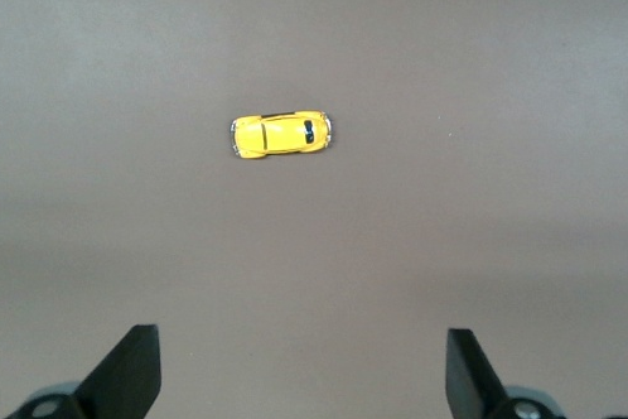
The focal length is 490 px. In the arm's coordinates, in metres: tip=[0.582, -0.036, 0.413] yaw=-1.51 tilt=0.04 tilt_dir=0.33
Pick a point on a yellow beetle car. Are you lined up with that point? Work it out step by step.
Yellow beetle car: at (259, 136)
Spot straight below the gripper: (330, 183)
Gap right in the picture ~ -0.078 m
Gap up in the picture ~ 0.057 m
Picture right, in the arm's axes = (cos(yaw), sin(yaw)) = (cos(-1.51), sin(-1.51)) = (0.061, -0.998)
Picture up, in the arm's axes = (-sin(yaw), cos(yaw)) = (0.998, 0.061)
Move = gap right * picture right + gap up * picture up = -0.078 * (0.061, -0.998) + 0.057 * (0.998, 0.061) = (0.052, 0.081) m
New position = tip + move = (0.582, -0.036) + (0.052, 0.081) = (0.634, 0.045) m
Length of the move = sqrt(0.052**2 + 0.081**2) = 0.096 m
Lined up (within 0.02 m)? 0.096 >= 0.02, so no
